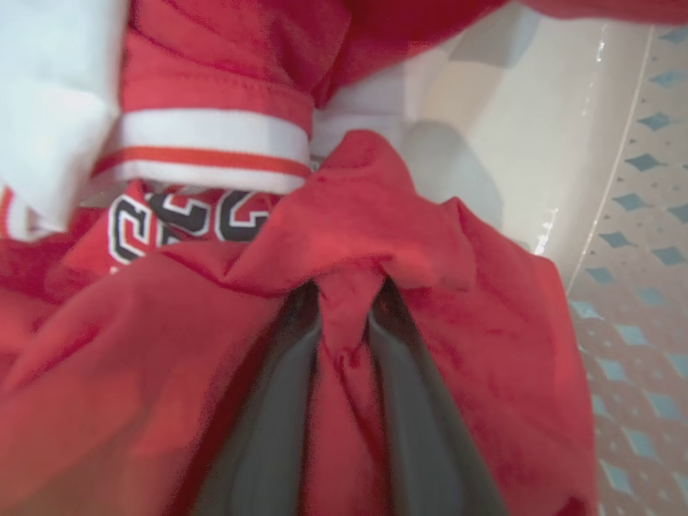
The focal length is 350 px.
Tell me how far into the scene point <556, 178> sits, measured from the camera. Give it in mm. 120 millimeters
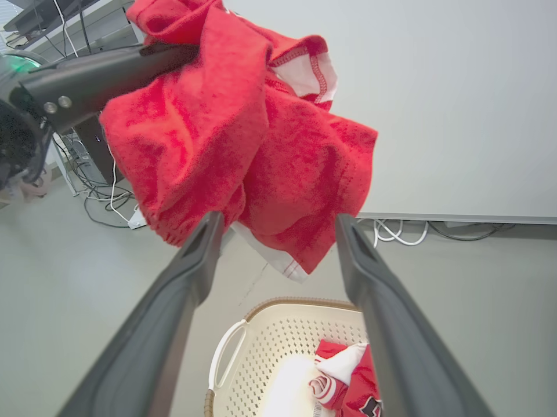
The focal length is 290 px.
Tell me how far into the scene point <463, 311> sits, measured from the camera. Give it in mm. 554 millimeters
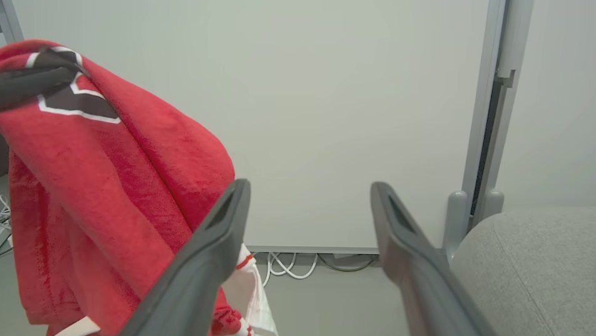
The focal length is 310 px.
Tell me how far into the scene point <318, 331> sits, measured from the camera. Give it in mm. 648 millimeters
